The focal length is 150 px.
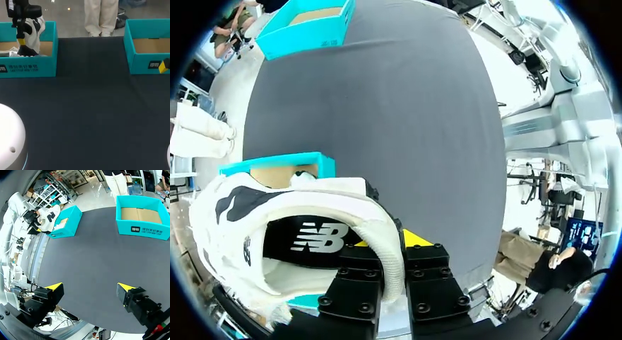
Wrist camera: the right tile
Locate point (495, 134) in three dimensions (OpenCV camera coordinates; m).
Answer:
(0.410, -0.158, 0.495)

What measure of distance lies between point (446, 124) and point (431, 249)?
0.427 metres

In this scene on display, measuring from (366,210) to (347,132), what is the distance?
32.2 centimetres

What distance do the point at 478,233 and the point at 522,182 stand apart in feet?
6.322

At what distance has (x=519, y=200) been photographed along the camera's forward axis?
5.370ft

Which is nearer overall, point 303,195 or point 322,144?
point 303,195

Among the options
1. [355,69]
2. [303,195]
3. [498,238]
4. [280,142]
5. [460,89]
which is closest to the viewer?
[303,195]

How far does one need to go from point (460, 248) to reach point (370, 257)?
0.520 m

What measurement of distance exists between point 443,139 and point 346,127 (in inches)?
11.12

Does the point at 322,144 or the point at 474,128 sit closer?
the point at 322,144

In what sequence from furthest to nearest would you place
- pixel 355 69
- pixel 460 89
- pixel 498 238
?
pixel 498 238 → pixel 460 89 → pixel 355 69

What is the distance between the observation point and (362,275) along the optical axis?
0.066 meters

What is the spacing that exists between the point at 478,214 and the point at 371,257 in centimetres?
52.9

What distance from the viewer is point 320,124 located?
13.52 inches

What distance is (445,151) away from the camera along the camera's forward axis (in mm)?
432

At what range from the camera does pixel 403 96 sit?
397 mm

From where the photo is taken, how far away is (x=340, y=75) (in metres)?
0.349

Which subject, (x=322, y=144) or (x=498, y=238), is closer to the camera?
(x=322, y=144)

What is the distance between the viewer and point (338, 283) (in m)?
0.055

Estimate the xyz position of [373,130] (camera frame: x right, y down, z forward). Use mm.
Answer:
(-57, -113, 379)

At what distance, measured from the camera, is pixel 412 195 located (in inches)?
16.11

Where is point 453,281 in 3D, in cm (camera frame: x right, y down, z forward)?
(3.0, 5.4, 5.6)

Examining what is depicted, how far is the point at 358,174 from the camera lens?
0.373 meters
